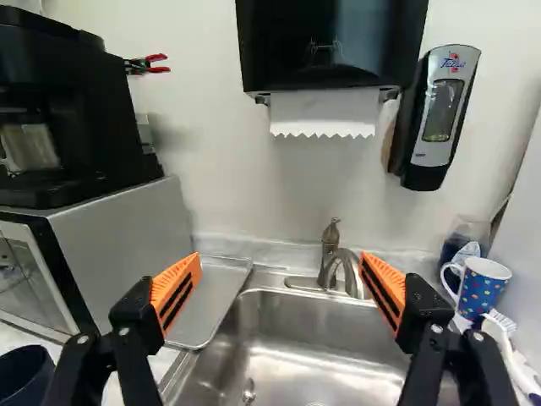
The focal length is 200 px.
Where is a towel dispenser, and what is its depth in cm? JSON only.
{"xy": [297, 44], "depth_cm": 32.2}
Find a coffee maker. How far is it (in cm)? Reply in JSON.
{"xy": [72, 150], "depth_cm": 43.2}
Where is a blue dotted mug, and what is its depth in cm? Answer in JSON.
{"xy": [485, 278], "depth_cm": 44.6}
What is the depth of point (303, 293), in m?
0.599
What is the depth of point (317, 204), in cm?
64.7
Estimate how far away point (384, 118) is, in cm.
52.5
